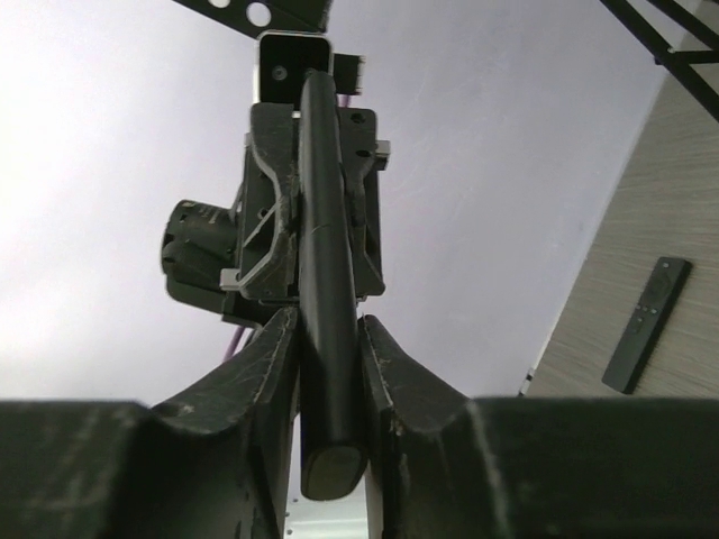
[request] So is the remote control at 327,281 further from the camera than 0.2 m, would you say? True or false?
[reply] false
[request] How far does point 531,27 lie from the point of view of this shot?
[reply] 0.714 m
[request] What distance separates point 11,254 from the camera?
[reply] 0.681 m
